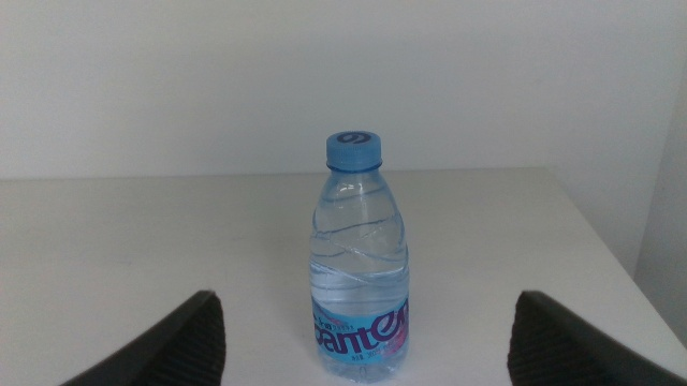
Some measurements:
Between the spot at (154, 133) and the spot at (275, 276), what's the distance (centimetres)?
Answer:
31.1
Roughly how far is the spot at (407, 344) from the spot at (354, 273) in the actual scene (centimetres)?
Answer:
8.2
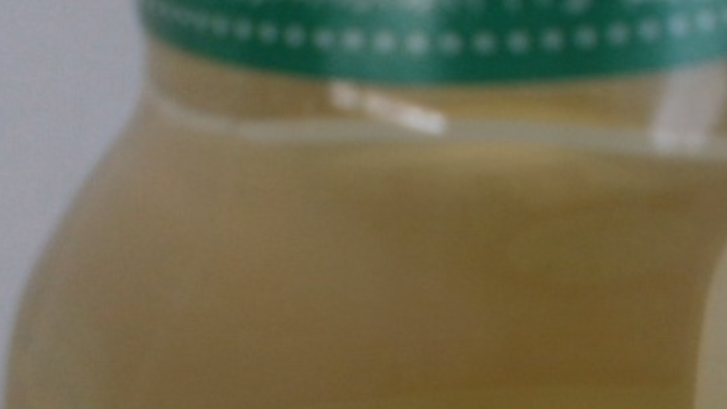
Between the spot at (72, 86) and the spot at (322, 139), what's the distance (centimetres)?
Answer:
8.5
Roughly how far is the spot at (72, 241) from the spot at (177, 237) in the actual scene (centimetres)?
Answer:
3.2
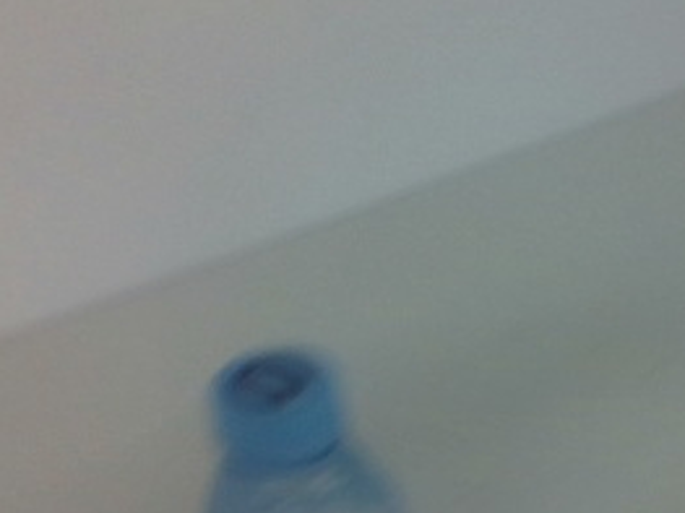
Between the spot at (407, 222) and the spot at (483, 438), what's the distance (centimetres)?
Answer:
18.5
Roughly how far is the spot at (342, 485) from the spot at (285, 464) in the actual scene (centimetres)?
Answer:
1.9
